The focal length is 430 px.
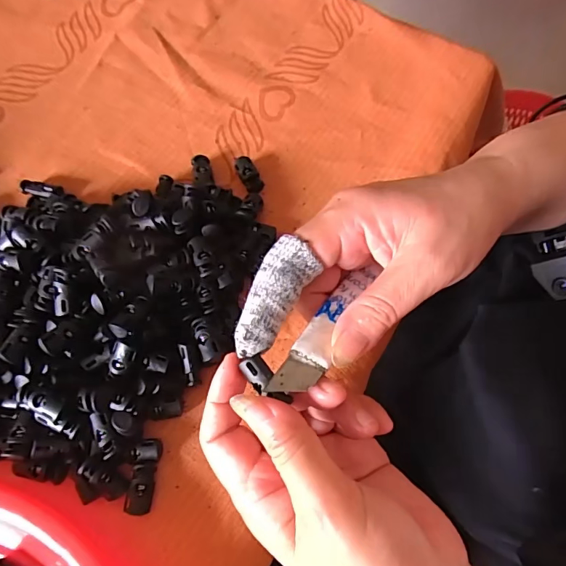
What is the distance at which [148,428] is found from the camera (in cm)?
25.3

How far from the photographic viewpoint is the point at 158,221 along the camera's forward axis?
281mm

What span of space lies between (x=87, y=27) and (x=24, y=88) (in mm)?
79

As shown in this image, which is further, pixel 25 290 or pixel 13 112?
pixel 13 112

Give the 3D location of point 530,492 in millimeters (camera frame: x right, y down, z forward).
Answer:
(150, 128, 238)

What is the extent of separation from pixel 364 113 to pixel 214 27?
0.15 meters

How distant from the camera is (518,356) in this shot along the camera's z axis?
279mm

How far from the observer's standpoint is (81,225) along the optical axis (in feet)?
0.96

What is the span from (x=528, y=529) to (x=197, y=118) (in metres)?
0.37

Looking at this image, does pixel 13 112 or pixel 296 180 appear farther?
pixel 13 112

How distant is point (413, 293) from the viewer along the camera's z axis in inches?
7.11

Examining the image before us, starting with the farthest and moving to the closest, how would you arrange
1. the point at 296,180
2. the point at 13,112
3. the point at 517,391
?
the point at 13,112 → the point at 296,180 → the point at 517,391

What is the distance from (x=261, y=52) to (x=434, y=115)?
0.15 m

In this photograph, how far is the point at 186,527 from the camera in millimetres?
226

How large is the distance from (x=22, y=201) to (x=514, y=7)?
73.56 inches

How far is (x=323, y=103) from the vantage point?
371 mm

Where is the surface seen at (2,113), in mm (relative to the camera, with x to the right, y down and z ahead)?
(-217, -126, 370)

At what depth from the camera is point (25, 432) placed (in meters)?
0.24

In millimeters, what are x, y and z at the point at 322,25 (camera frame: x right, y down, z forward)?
(36, -218, 409)

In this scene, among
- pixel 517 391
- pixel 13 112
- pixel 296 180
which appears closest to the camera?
pixel 517 391

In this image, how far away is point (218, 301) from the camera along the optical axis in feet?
0.90

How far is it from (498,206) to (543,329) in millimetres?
133
